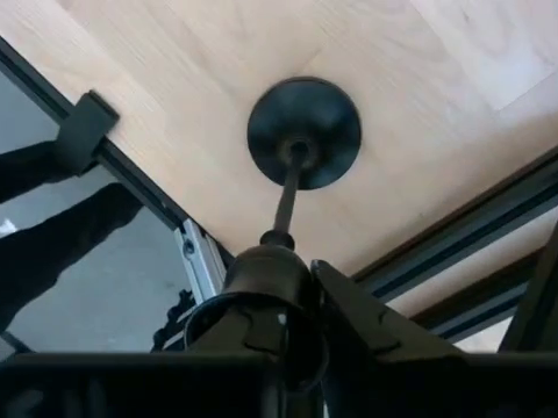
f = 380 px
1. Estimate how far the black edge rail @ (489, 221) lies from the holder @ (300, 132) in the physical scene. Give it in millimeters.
121 mm
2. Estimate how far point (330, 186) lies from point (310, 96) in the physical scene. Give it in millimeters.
60 mm
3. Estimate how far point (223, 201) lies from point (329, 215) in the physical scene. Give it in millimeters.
72 mm
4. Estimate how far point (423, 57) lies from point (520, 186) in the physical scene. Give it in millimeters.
90 mm
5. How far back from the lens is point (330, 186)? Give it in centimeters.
24.1 cm
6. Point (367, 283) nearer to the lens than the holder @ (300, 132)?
no
